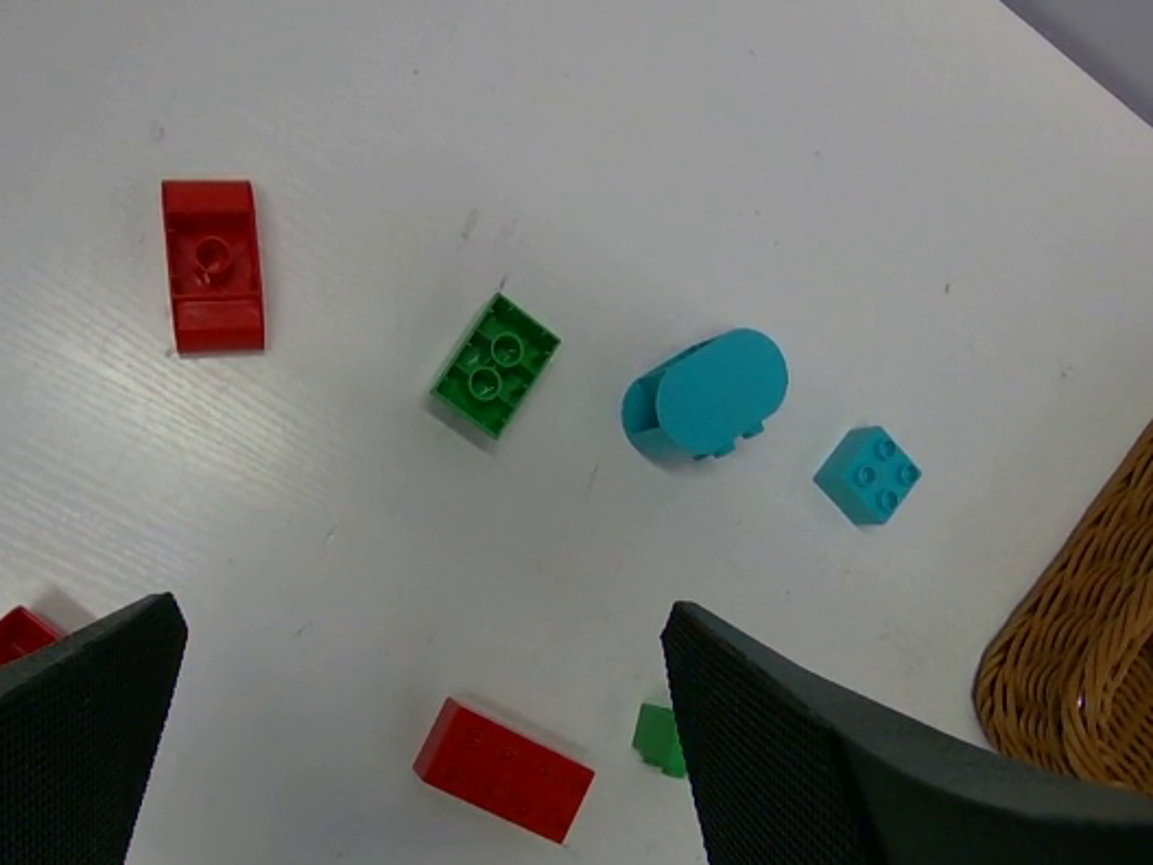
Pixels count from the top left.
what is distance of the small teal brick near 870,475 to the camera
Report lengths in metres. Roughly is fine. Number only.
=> 0.37
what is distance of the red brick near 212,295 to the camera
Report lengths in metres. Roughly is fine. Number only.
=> 0.30
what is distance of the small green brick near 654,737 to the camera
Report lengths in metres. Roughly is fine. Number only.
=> 0.35
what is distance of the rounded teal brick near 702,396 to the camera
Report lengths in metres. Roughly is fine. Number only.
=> 0.33
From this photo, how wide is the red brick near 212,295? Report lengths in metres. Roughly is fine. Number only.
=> 0.03
